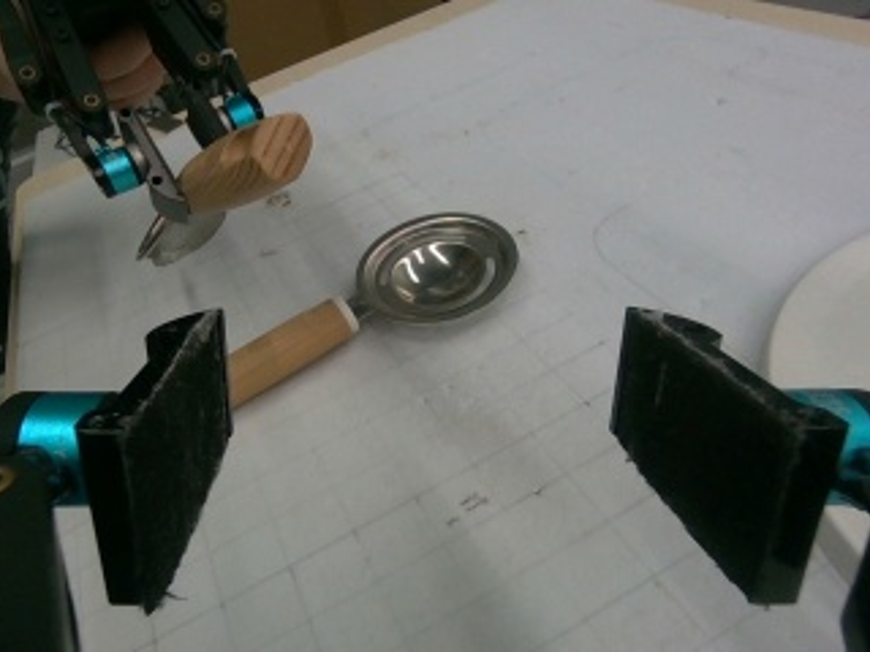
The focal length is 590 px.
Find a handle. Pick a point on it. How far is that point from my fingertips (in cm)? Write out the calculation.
Where the fingertips would meet: at (408, 359), depth: about 11.2 cm
Handle: at (292, 346), depth: about 24.5 cm
Forward = object depth - fingertip depth = 24.5 - 11.2 = 13.3 cm
Right of the fingertips: about -3.8 cm
Down from the fingertips: about 0.3 cm
Straight-line distance = sqrt(forward^2 + right^2 + down^2) = sqrt(13.3^2 + (-3.8)^2 + 0.3^2) = 13.8 cm
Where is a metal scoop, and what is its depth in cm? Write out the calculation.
Pixel: (436, 267)
Edge pixels: (248, 343), (510, 238)
Span in pixels = sqrt((510 - 248)^2 + (343 - 238)^2) = 282 px
Physical span: about 12.5 cm
Distance from the camera = focal length * physical span / span in pixels = 590 * 12.5 / 282 = 26.2 cm
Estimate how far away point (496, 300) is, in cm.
26.0
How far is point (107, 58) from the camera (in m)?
0.25
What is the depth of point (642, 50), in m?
0.40
